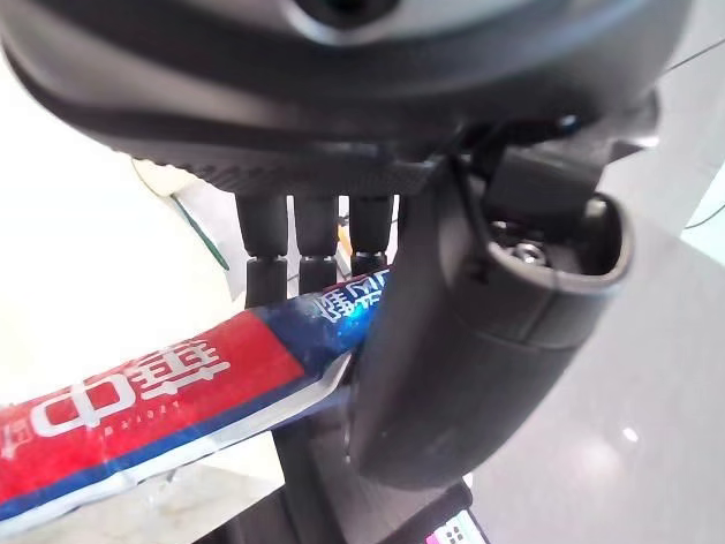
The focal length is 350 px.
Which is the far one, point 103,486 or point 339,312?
Point 339,312.
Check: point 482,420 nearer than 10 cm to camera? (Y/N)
Y.
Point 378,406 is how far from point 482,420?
2.3 cm.
